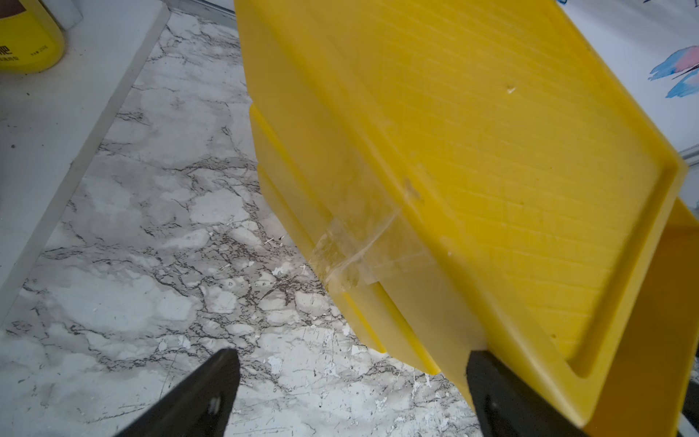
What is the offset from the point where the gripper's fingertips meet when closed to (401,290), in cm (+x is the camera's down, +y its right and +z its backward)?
(-1.9, 2.4, -2.7)

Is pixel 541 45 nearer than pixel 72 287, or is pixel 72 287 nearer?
pixel 541 45

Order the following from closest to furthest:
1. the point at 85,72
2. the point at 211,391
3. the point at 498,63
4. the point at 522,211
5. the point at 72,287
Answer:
the point at 211,391 < the point at 522,211 < the point at 498,63 < the point at 72,287 < the point at 85,72

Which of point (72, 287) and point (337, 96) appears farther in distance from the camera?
point (72, 287)

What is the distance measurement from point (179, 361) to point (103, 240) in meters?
0.134

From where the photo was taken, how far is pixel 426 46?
0.113 m

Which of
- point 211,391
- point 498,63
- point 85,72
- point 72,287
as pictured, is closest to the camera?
point 211,391

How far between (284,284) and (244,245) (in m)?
0.062

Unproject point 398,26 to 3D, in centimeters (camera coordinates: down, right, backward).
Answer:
(-8.3, 2.1, -11.1)

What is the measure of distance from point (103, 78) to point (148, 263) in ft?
0.651

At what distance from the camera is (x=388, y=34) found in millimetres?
108

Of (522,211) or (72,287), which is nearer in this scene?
(522,211)

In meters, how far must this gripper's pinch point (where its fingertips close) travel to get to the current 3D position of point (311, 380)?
0.202

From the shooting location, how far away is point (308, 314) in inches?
10.90

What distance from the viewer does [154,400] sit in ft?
0.723

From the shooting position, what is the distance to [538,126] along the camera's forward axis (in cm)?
12.4

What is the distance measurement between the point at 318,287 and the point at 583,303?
23.4 cm

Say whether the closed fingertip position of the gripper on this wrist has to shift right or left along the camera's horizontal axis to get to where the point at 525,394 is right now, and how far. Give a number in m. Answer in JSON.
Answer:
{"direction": "right", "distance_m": 0.050}

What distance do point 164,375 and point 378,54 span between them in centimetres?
29.9

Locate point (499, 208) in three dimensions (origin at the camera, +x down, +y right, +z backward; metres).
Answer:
(-0.005, 0.060, -0.100)

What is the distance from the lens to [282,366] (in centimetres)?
25.6

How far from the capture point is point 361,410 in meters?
0.267

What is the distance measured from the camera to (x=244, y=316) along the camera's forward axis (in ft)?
0.847

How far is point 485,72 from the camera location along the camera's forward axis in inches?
4.78

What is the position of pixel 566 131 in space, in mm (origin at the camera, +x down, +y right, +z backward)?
(-46, 114, -130)

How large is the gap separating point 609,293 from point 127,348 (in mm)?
350

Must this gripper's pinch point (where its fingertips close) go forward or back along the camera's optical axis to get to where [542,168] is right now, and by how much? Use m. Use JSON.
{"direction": "forward", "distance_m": 0.020}
